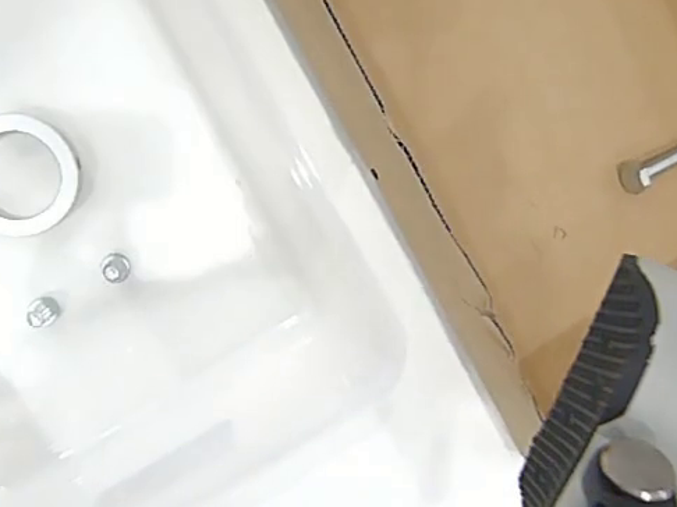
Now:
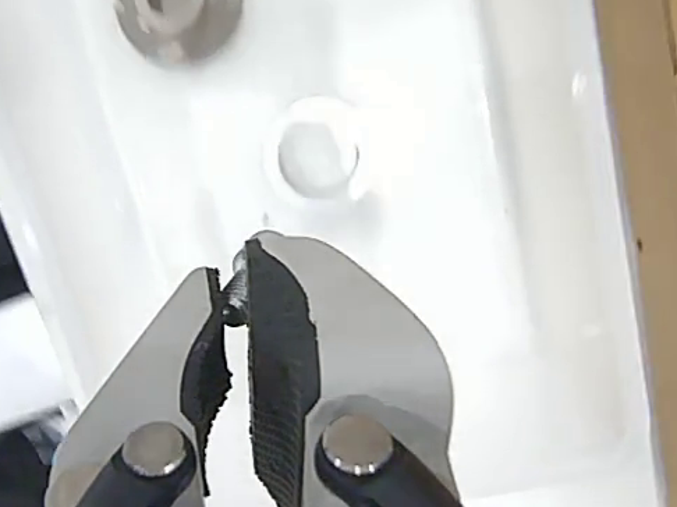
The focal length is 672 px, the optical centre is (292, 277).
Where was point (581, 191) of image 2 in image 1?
[303, 138]
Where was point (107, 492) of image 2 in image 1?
on the gripper
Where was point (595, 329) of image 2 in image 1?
[368, 271]
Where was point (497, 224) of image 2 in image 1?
[233, 195]
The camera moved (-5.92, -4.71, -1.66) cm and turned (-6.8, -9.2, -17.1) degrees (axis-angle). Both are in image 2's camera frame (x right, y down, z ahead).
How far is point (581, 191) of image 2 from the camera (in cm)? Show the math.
Match in image 1: (303, 138)
Lens distortion: small
With the camera's turn undone = (303, 138) rotated by (6.8, 9.2, 17.1) degrees = (468, 76)
Disparity in y = 76 - 191 = -115 px
Pixels from centre = 76 - 277 = -201 px
Depth = (focal length * move down - pixels from centre * move ahead) / disparity = (672 * (-4.71) - (-201) * (-1.66)) / (-115) = (-3165.12 - 333.66) / (-115) = -3498.78 / (-115) = 30.4 cm
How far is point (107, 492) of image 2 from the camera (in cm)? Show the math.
Match in image 1: it moves with the camera, so can't triangulate
Depth by eye: about 8.2 cm
